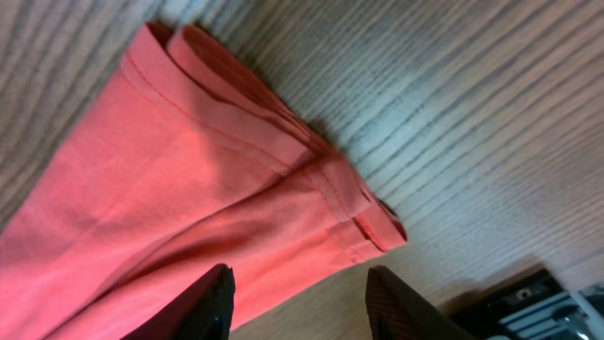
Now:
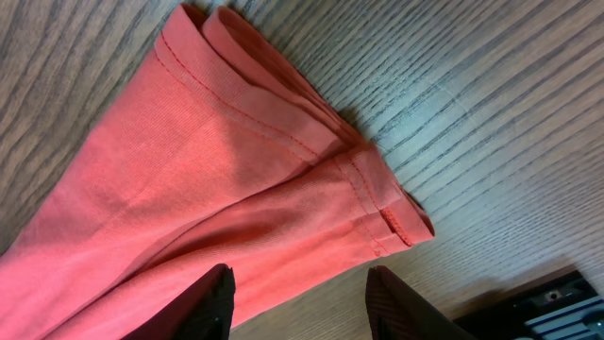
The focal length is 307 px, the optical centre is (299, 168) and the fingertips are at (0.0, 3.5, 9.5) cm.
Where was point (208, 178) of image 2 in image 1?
[180, 192]
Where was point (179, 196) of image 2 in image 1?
[152, 212]
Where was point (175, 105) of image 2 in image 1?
[143, 122]
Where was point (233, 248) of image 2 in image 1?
[209, 261]
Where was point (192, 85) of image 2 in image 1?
[159, 102]
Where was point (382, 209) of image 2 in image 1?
[354, 216]
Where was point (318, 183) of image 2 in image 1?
[289, 194]
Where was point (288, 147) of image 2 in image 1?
[258, 160]
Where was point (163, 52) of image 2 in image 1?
[129, 70]
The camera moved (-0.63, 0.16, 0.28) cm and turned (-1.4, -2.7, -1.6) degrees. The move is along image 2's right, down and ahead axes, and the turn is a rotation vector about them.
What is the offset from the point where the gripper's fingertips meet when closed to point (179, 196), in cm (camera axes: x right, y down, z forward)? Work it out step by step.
Match in image 1: (152, 212)
Lens distortion: small
Without the rotation = (152, 212) rotated by (1.4, 2.7, 1.6) degrees = (169, 200)
Disparity in x = 169 − 179 = -10 px
Pixels from centre = 169 − 299 = -130 px
Depth = (focal length × move right − pixels from centre × move ahead) ÷ disparity = (307 × (-0.63) − (-130) × 0.28) ÷ (-10) = (-193.41 − (-36.4)) ÷ (-10) = -157.01 ÷ (-10) = 15.7 cm
Right of the camera = (x − centre x) × depth ÷ focal length = (179 − 299) × 15.7 ÷ 307 = -6.1 cm
Down from the camera = (y − centre y) × depth ÷ focal length = (196 − 168) × 15.7 ÷ 307 = 1.4 cm
From the fingertips = (right, down, depth) − fingertips = (-6.1, 1.4, 15.7) − (0.0, 3.5, 9.5) = (-6.1, -2.1, 6.2) cm
Between the fingers? no
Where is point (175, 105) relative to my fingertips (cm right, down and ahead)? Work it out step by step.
Match in image 1: (143, 122)
Lens distortion: small
Without the rotation = (143, 122) rotated by (1.4, 2.7, 1.6) degrees = (162, 111)
Disparity in x = 162 − 175 = -13 px
Pixels from centre = 162 − 299 = -137 px
Depth = (focal length × move right − pixels from centre × move ahead) ÷ disparity = (307 × (-0.63) − (-137) × 0.28) ÷ (-13) = (-193.41 − (-38.36)) ÷ (-13) = -155.05 ÷ (-13) = 11.9 cm
Right of the camera = (x − centre x) × depth ÷ focal length = (175 − 299) × 11.9 ÷ 307 = -4.8 cm
Down from the camera = (y − centre y) × depth ÷ focal length = (105 − 168) × 11.9 ÷ 307 = -2.4 cm
From the fingertips = (right, down, depth) − fingertips = (-4.8, -2.4, 11.9) − (0.0, 3.5, 9.5) = (-4.8, -5.9, 2.4) cm
Between the fingers? no
